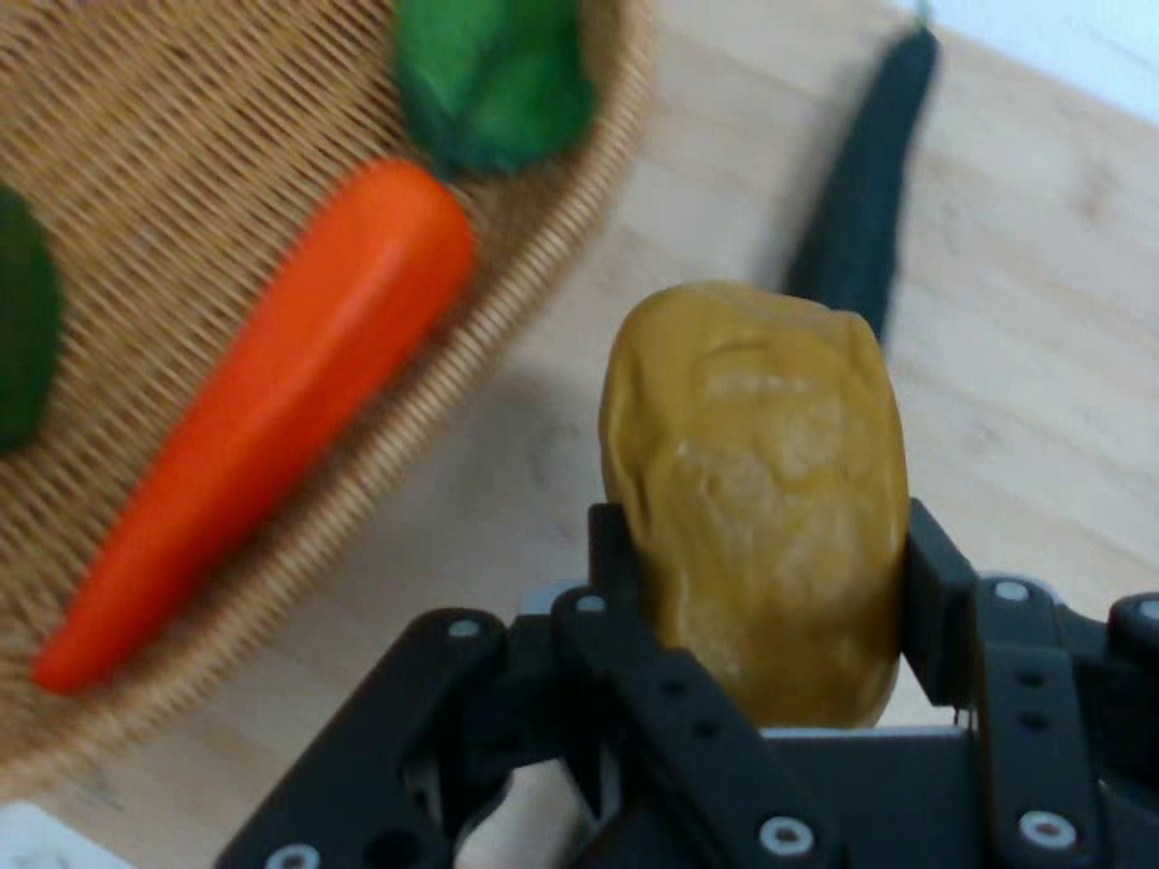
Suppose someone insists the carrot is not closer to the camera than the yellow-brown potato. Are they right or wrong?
Right.
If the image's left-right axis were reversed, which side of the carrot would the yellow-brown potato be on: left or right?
Left.
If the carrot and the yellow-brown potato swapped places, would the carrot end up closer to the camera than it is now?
Yes.
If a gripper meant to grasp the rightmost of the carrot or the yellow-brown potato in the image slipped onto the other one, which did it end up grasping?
The carrot.
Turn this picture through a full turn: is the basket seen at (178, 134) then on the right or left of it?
Left.
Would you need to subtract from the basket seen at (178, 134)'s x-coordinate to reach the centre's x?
No.
